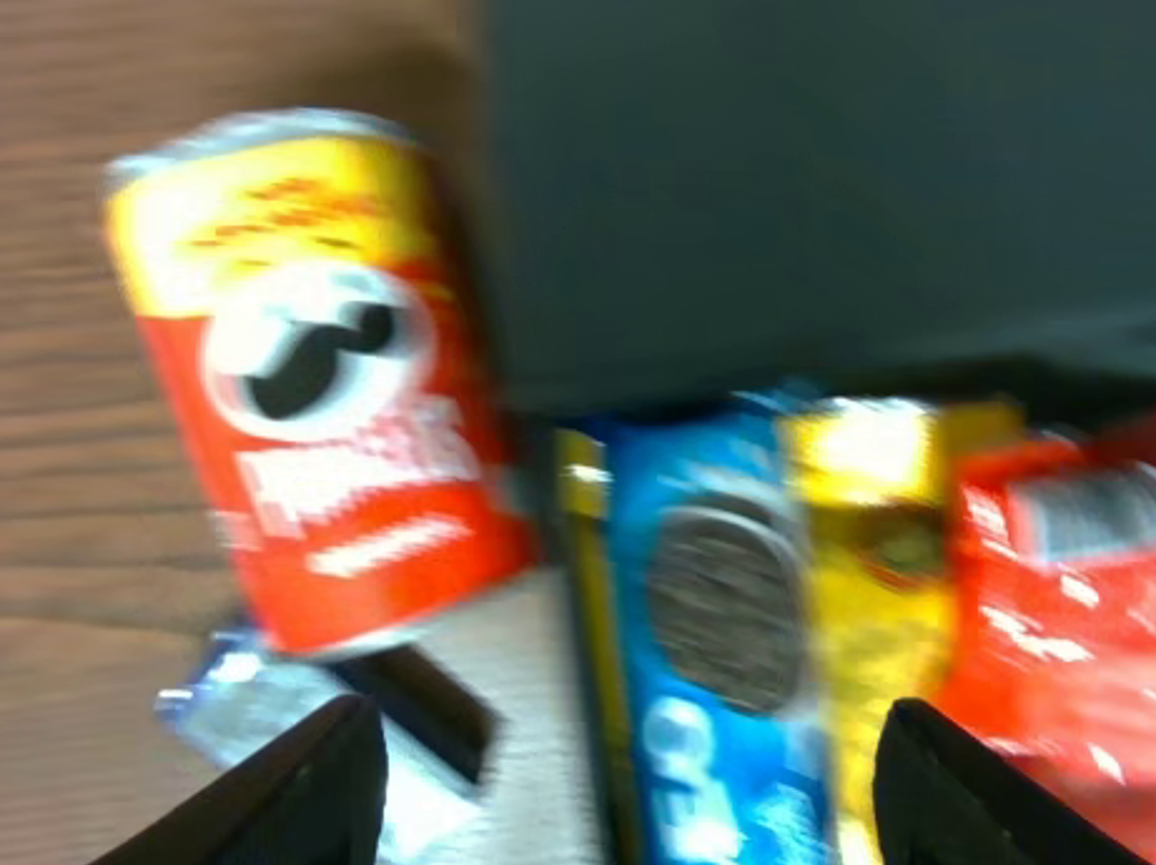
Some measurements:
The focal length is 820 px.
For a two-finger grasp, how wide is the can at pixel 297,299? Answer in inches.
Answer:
2.4 inches, roughly.
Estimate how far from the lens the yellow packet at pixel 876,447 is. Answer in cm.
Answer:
20.6 centimetres, roughly.
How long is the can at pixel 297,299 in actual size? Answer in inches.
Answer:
Approximately 4.0 inches.
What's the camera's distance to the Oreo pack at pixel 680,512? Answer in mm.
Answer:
It's 168 millimetres away.
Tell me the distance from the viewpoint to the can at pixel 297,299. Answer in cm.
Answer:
Its depth is about 15.3 centimetres.
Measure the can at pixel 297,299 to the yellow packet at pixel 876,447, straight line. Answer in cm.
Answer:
Straight line: 13.9 centimetres.
